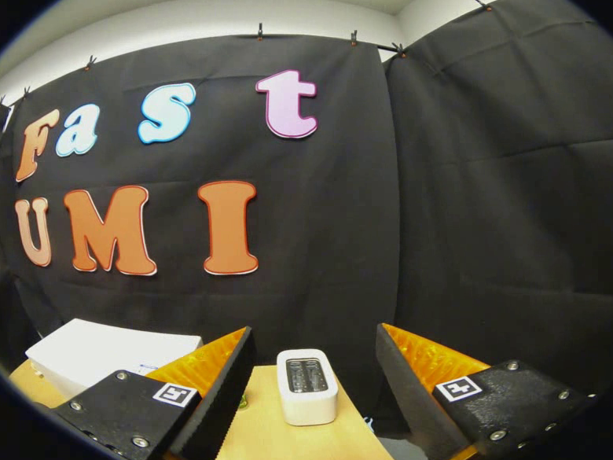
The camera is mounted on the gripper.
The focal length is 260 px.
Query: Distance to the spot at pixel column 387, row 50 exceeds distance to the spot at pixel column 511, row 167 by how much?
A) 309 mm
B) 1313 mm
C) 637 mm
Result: A
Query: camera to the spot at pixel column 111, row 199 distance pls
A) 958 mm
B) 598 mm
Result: B
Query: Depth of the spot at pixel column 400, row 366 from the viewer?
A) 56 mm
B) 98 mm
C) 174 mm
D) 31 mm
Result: B
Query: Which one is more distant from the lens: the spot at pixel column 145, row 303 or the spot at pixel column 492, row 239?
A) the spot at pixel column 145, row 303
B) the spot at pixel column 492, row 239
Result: A
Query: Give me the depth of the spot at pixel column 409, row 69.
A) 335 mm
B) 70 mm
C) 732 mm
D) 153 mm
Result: C
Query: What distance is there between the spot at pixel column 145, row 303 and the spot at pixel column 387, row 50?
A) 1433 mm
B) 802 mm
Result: A
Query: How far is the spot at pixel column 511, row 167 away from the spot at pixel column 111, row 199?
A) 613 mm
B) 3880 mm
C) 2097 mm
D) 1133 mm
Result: D
